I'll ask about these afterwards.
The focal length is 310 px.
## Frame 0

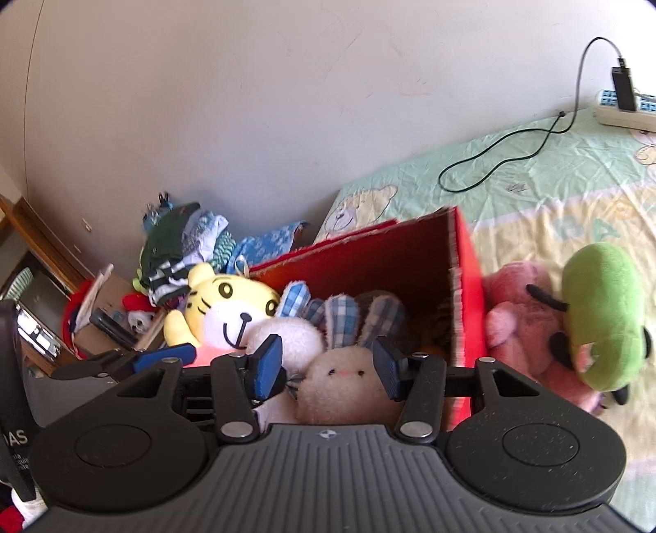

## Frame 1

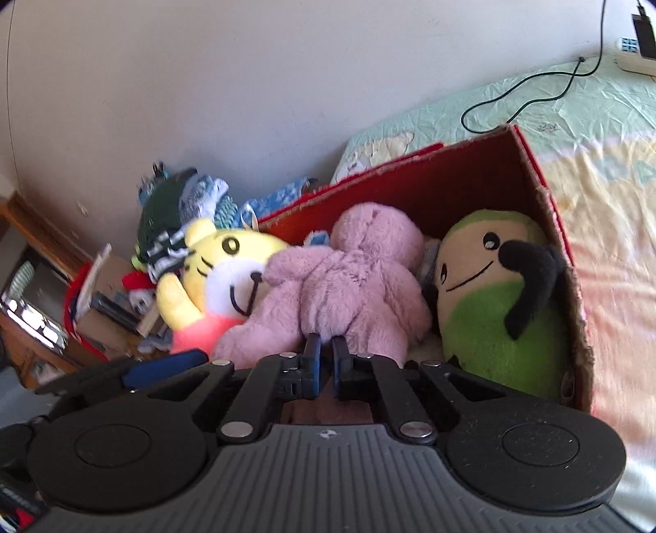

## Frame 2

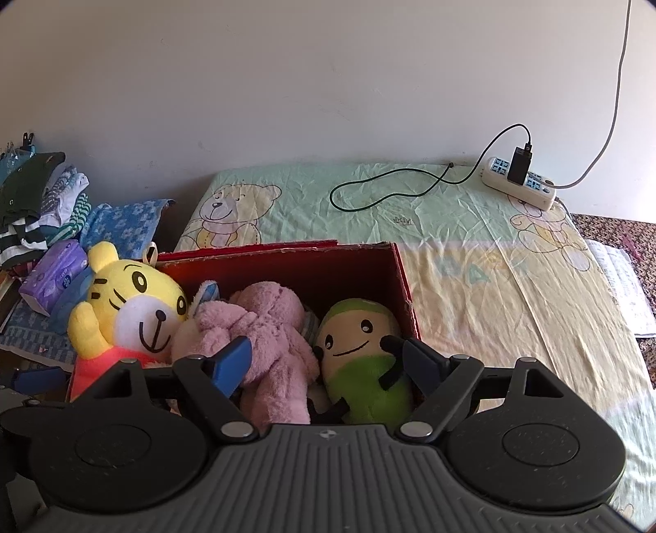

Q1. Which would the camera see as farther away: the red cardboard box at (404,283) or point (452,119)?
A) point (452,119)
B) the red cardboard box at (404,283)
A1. A

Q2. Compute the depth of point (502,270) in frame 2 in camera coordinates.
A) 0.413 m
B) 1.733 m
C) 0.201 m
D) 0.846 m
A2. A

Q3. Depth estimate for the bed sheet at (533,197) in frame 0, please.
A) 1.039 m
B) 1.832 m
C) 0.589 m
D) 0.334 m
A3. D

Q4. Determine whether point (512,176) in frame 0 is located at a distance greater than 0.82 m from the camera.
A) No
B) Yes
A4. A

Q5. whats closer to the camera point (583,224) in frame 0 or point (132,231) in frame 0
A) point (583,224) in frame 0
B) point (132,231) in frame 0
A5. A

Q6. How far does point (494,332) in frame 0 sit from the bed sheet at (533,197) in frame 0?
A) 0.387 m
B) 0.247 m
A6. B

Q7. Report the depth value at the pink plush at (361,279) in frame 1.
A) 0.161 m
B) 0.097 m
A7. A

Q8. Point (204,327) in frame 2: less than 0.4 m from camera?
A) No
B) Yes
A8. B

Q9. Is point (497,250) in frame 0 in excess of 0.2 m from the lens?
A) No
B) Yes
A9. B

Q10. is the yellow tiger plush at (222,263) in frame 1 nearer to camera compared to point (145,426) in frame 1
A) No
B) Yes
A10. A

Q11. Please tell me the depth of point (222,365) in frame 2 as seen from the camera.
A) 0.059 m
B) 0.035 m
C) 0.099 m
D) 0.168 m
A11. C

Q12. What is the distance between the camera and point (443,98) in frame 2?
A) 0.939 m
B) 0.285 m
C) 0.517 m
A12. C

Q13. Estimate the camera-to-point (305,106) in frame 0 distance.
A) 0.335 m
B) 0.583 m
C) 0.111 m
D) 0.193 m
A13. B

